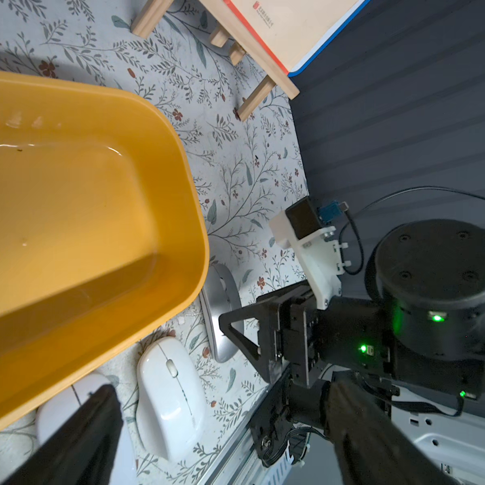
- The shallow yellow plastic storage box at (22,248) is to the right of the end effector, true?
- No
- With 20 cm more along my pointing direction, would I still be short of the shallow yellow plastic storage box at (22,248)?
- No
